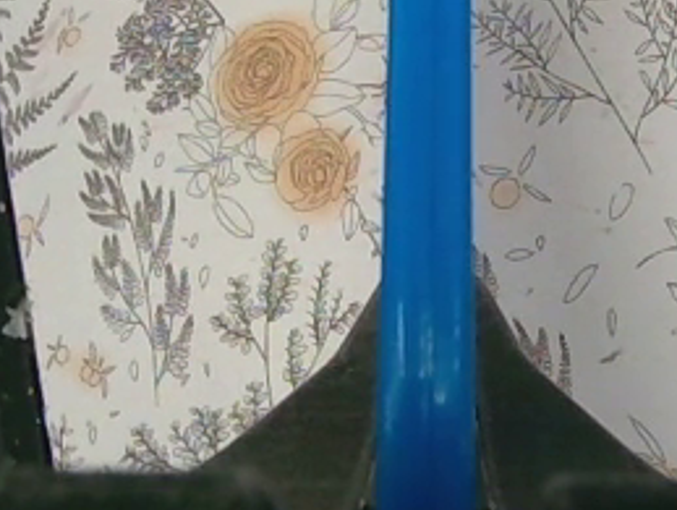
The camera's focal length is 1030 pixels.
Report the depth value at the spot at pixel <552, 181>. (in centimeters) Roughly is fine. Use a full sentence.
The camera is separated from the spot at pixel <552, 181> by 28 centimeters.

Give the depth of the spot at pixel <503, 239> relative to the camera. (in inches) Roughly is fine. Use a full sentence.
Seen from the camera, the spot at pixel <503, 239> lies at a depth of 11 inches.

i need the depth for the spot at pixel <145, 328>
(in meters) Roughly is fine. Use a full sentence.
In this image, the depth of the spot at pixel <145, 328> is roughly 0.34 meters.

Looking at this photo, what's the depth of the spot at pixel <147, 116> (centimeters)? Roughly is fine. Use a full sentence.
From the viewpoint of this photo, the spot at pixel <147, 116> is 36 centimeters away.

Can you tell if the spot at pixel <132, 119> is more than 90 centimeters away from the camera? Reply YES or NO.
NO

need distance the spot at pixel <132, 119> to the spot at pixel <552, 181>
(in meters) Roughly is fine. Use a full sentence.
The vector from the spot at pixel <132, 119> to the spot at pixel <552, 181> has a length of 0.16 meters.

